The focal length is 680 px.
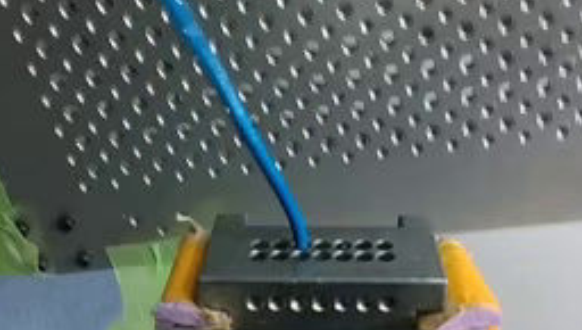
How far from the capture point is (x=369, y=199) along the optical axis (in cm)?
41.0

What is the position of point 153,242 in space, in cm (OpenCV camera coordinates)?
(-8.7, 4.9, 44.0)

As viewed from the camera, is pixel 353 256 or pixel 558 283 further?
pixel 558 283

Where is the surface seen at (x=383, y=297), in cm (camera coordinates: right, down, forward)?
(1.5, 2.2, 11.2)

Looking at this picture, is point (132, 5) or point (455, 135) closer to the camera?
point (132, 5)

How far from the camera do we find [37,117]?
1.287 ft

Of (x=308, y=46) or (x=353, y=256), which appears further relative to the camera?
(x=308, y=46)

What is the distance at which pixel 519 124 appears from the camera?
14.77 inches

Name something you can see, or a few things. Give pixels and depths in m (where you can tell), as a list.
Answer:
- bench [512,37]: 0.347 m
- blue cable [205,60]

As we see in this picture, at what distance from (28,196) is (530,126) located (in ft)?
0.985

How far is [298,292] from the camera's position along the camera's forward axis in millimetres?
110

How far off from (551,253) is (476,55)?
0.493 feet

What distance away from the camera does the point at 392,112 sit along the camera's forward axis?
1.235ft

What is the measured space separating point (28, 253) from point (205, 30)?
0.201 m

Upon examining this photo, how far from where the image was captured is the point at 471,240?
0.424 meters

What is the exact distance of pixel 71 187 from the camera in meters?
0.419

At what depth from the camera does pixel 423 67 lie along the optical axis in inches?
14.30

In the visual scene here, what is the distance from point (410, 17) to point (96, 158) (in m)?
0.198
